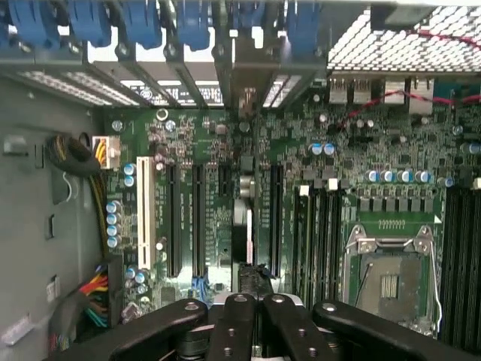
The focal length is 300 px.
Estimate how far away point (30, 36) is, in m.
0.11
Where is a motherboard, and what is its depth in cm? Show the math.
Position in the image: (326, 195)
Endpoints: (107, 194), (444, 218)
Apparent size = √((444 - 107)² + (218 - 194)²) = 338 px
True size ≈ 27.6 cm
Distance = focal length · true size / apparent size = 300 · 27.6 / 338 = 24.5 cm
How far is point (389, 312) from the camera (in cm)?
24.4
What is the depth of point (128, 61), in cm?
12.5
